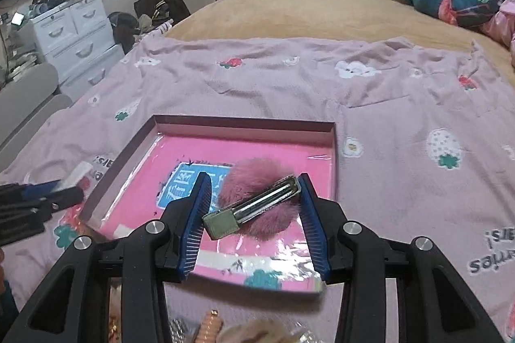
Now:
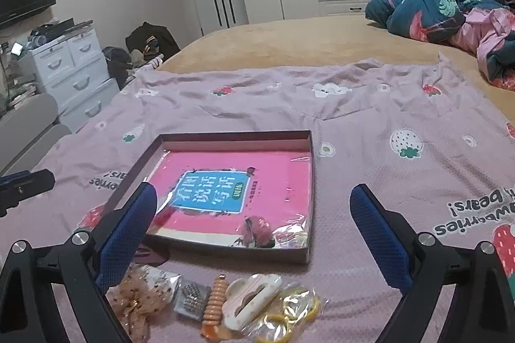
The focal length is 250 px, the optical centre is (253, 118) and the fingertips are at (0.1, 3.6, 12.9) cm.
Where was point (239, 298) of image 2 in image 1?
out of view
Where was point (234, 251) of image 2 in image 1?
[230, 285]
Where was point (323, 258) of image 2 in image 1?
[339, 294]
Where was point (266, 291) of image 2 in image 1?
[267, 340]
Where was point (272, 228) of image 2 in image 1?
[280, 251]
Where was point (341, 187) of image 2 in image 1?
[368, 200]
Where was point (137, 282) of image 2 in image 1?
[114, 308]
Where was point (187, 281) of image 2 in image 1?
[174, 313]
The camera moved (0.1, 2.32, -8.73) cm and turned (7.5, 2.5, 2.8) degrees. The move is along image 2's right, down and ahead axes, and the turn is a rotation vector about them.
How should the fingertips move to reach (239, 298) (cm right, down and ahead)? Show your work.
Match in image 1: out of view, so can't triangulate
Depth by eye: about 20.4 cm
Right of the camera: about -1.4 cm
Down from the camera: about 18.1 cm
Offset = (right, down, depth) - fingertips = (-1.4, 18.1, 20.4) - (0.1, 3.6, 12.9) = (-1.5, 14.5, 7.5) cm
Between the fingers? no
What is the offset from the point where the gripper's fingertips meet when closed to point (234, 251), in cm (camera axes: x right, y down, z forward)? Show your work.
Match in image 1: (230, 285)
Lens distortion: too large to triangulate
Depth by eye: about 25.2 cm
Right of the camera: about -2.1 cm
Down from the camera: about 14.9 cm
Offset = (right, down, depth) - fingertips = (-2.1, 14.9, 25.2) - (0.1, 3.6, 12.9) = (-2.2, 11.3, 12.3) cm
Between the fingers? no
